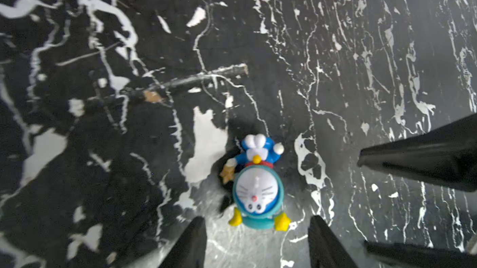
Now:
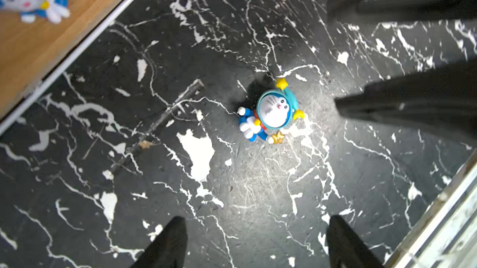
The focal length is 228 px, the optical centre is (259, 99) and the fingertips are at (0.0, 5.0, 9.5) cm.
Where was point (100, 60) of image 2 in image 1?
out of view
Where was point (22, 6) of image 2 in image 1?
out of view
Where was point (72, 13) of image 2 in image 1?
out of view
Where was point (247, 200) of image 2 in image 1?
[232, 242]
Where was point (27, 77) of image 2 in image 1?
out of view
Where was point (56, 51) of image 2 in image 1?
out of view
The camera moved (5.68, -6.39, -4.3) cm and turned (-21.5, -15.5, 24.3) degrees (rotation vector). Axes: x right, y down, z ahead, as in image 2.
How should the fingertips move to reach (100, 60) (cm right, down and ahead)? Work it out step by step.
In image 1: out of view, so can't triangulate
Estimated depth ≈ 16.2 cm
Right of the camera ≈ -11.2 cm
Down from the camera ≈ -2.6 cm
From the fingertips = (right, down, depth) - fingertips = (-11.2, -2.6, 16.2) - (0.0, 5.0, 9.5) = (-11.2, -7.6, 6.7) cm
Is that point where the fingertips would close? no
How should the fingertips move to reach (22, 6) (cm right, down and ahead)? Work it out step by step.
In image 1: out of view, so can't triangulate
Estimated depth ≈ 11.5 cm
Right of the camera ≈ -12.0 cm
Down from the camera ≈ -4.4 cm
From the fingertips = (right, down, depth) - fingertips = (-12.0, -4.4, 11.5) - (0.0, 5.0, 9.5) = (-12.0, -9.4, 2.0) cm
Is that point where the fingertips would close? no
